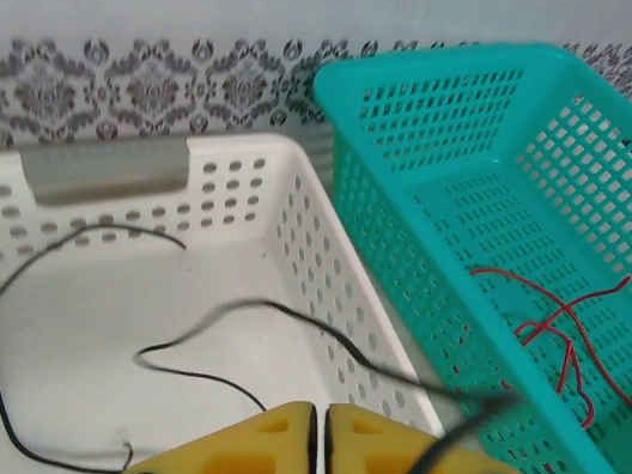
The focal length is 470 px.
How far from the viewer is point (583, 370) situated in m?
0.332

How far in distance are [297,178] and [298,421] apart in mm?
210

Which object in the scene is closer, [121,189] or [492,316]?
[492,316]

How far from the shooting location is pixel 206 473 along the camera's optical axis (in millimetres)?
66

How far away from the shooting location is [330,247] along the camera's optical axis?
0.830 ft

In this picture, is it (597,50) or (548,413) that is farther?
(597,50)

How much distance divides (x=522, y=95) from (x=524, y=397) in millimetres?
298

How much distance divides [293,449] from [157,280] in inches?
9.43

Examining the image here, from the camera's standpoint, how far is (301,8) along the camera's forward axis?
11.49 inches

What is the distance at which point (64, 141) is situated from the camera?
0.300 m

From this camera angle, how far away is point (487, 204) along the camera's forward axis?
0.414 m

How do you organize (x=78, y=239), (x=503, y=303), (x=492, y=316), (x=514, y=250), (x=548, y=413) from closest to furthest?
(x=548, y=413)
(x=492, y=316)
(x=78, y=239)
(x=503, y=303)
(x=514, y=250)

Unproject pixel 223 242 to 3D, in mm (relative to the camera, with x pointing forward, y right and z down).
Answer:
(316, -62, 4)

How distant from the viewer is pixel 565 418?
0.618 ft

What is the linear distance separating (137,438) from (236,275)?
0.368 feet

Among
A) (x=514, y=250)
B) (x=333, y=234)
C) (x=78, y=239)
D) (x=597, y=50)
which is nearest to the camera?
(x=333, y=234)

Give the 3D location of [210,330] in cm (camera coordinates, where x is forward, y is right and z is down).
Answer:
(28.1, -6.4, 5.6)

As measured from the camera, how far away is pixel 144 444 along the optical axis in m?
0.237

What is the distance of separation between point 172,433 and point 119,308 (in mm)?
80

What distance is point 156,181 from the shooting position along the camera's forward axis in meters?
0.262

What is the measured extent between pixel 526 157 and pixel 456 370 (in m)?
0.257

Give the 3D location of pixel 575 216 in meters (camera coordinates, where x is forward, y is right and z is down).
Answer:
(0.407, 0.225, -0.018)
